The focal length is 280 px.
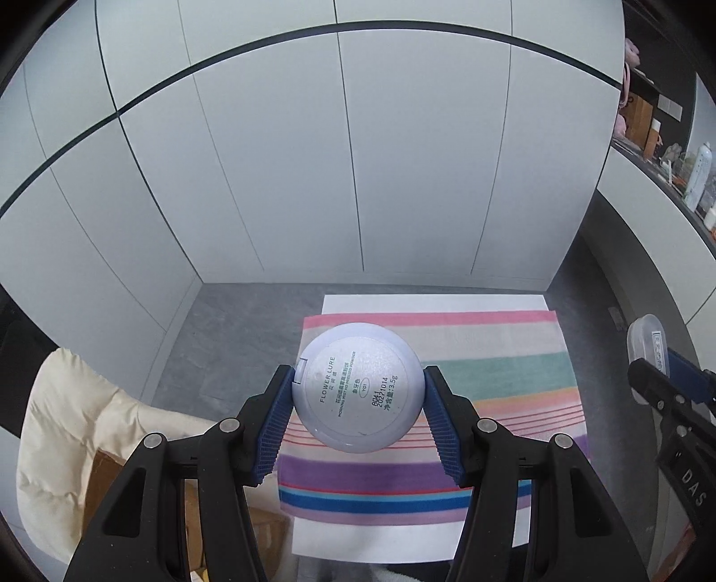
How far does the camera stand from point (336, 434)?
9.3 centimetres

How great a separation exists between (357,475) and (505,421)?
0.271 m

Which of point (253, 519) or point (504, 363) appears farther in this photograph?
point (504, 363)

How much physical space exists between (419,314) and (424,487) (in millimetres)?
331

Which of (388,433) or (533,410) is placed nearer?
(388,433)

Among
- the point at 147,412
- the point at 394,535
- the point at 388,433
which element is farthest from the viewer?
the point at 147,412

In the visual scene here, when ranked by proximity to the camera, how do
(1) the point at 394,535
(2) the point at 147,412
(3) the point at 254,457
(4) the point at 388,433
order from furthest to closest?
(2) the point at 147,412
(1) the point at 394,535
(4) the point at 388,433
(3) the point at 254,457

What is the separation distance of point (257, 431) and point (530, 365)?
0.543 metres

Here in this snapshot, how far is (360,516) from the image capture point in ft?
1.096

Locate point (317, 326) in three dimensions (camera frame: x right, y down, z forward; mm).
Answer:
(-75, 50, 549)

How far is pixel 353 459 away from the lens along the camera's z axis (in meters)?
0.394

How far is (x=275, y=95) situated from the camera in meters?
0.628

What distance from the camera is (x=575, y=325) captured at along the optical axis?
1.004 metres

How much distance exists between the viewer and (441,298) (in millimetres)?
569

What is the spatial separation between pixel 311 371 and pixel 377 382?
2.5 centimetres

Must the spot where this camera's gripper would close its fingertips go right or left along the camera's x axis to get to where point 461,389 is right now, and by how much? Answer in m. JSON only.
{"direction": "right", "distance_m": 0.190}

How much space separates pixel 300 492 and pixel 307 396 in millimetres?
383

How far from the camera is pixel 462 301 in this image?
1.840ft

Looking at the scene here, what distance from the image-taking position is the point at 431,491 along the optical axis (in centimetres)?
34.9

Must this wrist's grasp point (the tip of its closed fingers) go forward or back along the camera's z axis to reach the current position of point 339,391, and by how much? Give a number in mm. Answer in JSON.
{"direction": "back", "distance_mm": 32}

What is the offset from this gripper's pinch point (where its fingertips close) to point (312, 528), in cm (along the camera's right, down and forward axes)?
(-6.7, 32.3, 19.3)

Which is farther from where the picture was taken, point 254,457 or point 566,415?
point 566,415

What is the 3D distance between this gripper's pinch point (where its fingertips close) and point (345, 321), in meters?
0.421

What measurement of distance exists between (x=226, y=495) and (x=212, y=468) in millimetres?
10

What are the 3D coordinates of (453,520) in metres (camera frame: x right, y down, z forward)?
(0.157, 0.347, 0.312)

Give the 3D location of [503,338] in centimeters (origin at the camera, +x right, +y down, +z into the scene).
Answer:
(30.1, 7.5, 49.7)

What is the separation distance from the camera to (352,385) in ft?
0.324
